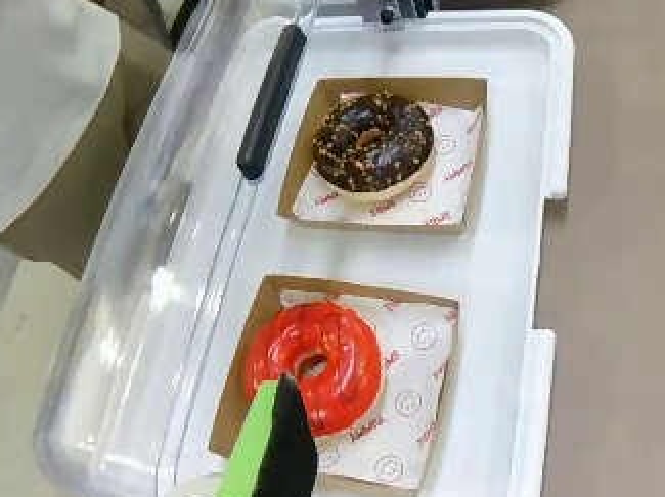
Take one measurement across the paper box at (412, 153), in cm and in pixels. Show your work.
Physical size: about 14.3 cm
Edges: (293, 148), (481, 156)
Size in pixels = sqrt((481 - 293)^2 + (156 - 148)^2) = 188 px
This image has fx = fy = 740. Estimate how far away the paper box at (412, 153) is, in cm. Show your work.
Distance from the camera = focal length * physical size / size in pixels = 740 * 14.3 / 188 = 56.3 cm
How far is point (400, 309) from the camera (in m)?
0.49
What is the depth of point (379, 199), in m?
0.53
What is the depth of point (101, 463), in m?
0.43
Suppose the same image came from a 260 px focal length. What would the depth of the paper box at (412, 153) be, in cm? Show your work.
Distance from the camera = focal length * physical size / size in pixels = 260 * 14.3 / 188 = 19.8 cm
